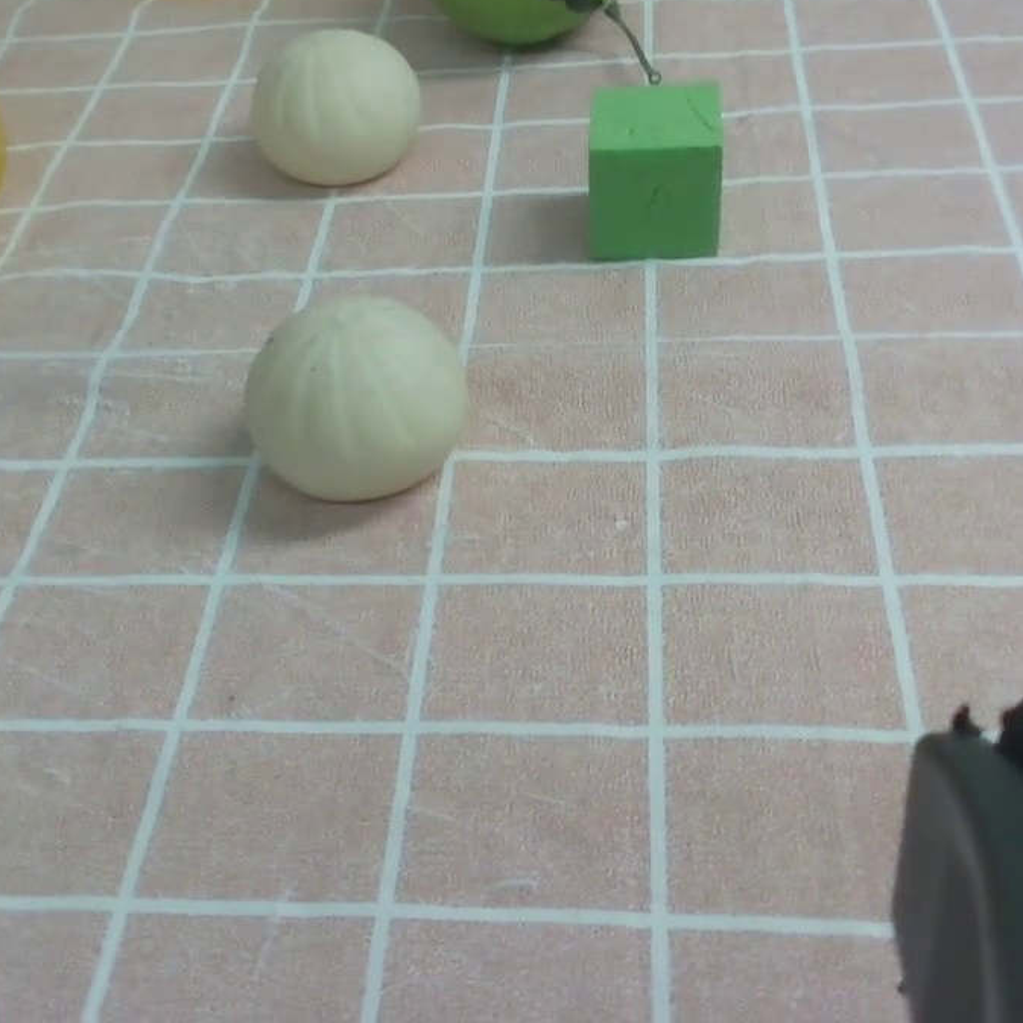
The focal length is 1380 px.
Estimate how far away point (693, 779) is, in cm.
26.8
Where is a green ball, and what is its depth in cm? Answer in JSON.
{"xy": [511, 9], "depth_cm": 47.1}
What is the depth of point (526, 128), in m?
0.46
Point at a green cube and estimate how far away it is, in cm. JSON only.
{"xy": [658, 120], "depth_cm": 38.4}
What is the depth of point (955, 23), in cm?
47.7
